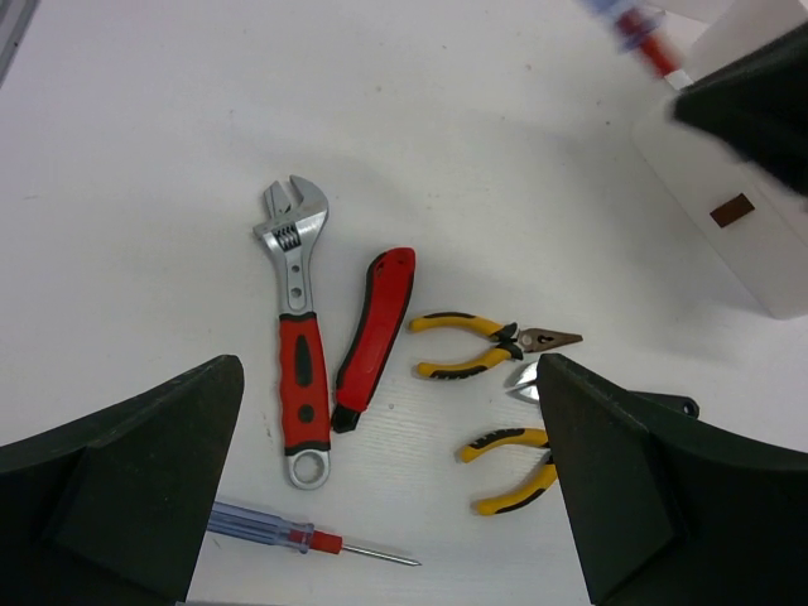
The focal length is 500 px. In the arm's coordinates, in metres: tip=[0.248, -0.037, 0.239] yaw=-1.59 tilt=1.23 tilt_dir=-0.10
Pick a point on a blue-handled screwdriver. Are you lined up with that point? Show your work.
Blue-handled screwdriver: at (231, 520)
Spot straight below the gripper: (325, 433)
Offset right in the image: about -0.061 m
Offset up in the image: about -0.060 m
Image right, in the arm's axes = (cos(yaw), sin(yaw)) = (cos(-1.59), sin(-1.59)) = (-0.019, -1.000)
Image up, in the arm's axes = (-sin(yaw), cos(yaw)) = (1.000, -0.019)
Move = offset right * image right + offset up * image up = -0.061 * (-0.019, -1.000) + (-0.060) * (1.000, -0.019) = (-0.059, 0.062) m
Goal = tip + move = (0.248, -0.037) + (-0.059, 0.062) = (0.189, 0.025) m
Distance to move = sqrt((-0.059)^2 + 0.062^2) = 0.086 m
Lined up (within 0.02 m)? 0.086 >= 0.02, so no
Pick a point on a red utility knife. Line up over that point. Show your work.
Red utility knife: at (392, 272)
Spot straight below the gripper: (325, 433)
Offset right in the image: about 0.047 m
Offset up in the image: about 0.129 m
Image right, in the arm's axes = (cos(yaw), sin(yaw)) = (cos(-1.59), sin(-1.59)) = (-0.019, -1.000)
Image up, in the arm's axes = (-sin(yaw), cos(yaw)) = (1.000, -0.019)
Move = offset right * image right + offset up * image up = 0.047 * (-0.019, -1.000) + 0.129 * (1.000, -0.019) = (0.128, -0.049) m
Goal = tip + move = (0.248, -0.037) + (0.128, -0.049) = (0.376, -0.086) m
Distance to move = sqrt(0.128^2 + (-0.049)^2) = 0.137 m
Lined up before moving (within 0.02 m)? 0.137 >= 0.02, so no
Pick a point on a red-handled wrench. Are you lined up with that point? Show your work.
Red-handled wrench: at (291, 232)
Spot straight below the gripper: (325, 433)
Offset right in the image: about -0.037 m
Offset up in the image: about 0.159 m
Image right, in the arm's axes = (cos(yaw), sin(yaw)) = (cos(-1.59), sin(-1.59)) = (-0.019, -1.000)
Image up, in the arm's axes = (-sin(yaw), cos(yaw)) = (1.000, -0.019)
Move = offset right * image right + offset up * image up = -0.037 * (-0.019, -1.000) + 0.159 * (1.000, -0.019) = (0.160, 0.034) m
Goal = tip + move = (0.248, -0.037) + (0.160, 0.034) = (0.408, -0.003) m
Distance to move = sqrt(0.160^2 + 0.034^2) = 0.164 m
Lined up (within 0.02 m)? 0.164 >= 0.02, so no
